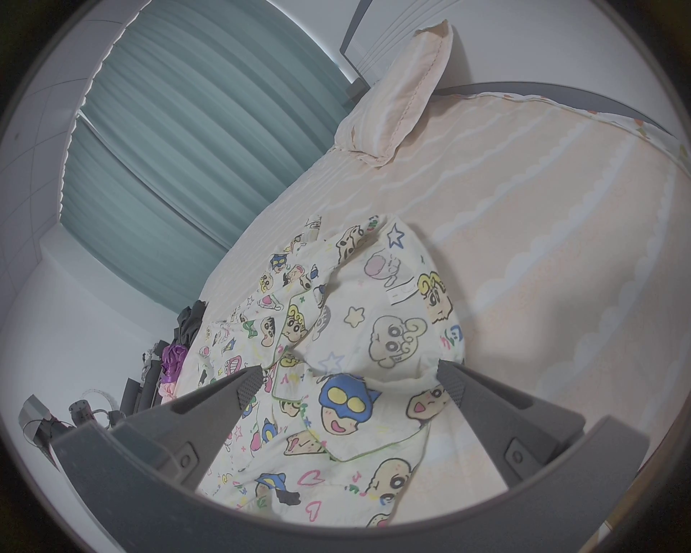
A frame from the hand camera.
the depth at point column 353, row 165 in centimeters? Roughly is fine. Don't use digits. forty-seven centimetres
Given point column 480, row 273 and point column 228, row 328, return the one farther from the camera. point column 228, row 328
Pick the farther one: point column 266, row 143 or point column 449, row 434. point column 266, row 143
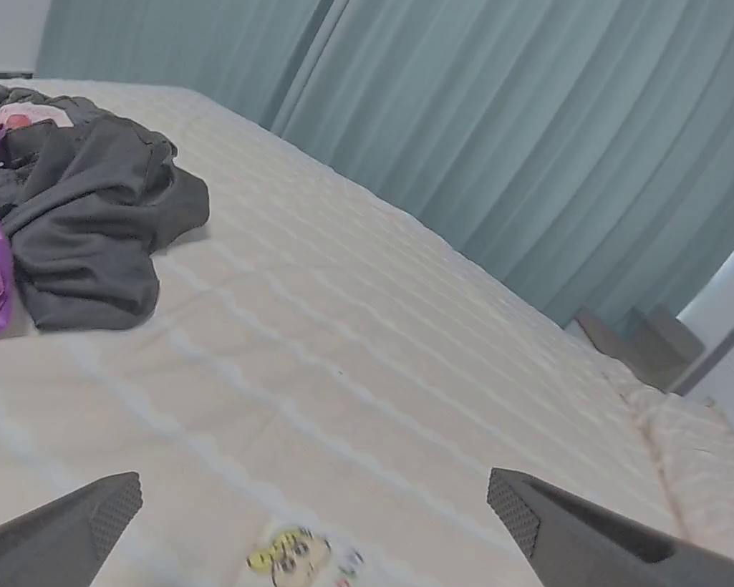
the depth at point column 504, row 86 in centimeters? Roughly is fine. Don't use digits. one hundred eleven centimetres
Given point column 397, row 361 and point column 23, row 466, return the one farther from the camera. point column 397, row 361
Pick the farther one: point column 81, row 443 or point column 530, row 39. point column 530, row 39
